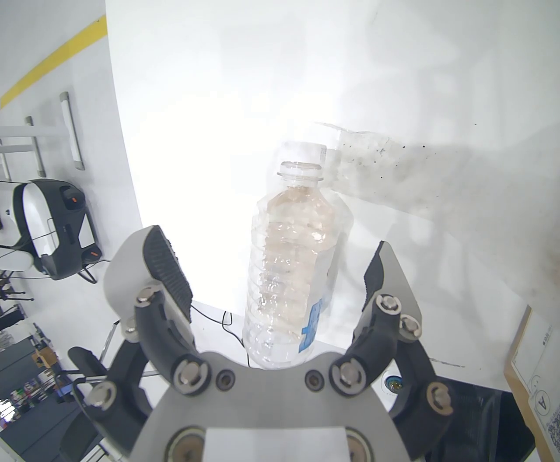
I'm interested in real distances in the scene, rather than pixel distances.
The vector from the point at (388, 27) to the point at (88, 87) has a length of 64.8 inches.
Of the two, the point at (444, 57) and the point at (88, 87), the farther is the point at (88, 87).
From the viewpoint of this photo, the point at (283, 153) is 6.9 inches away.
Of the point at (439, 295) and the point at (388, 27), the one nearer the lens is the point at (388, 27).
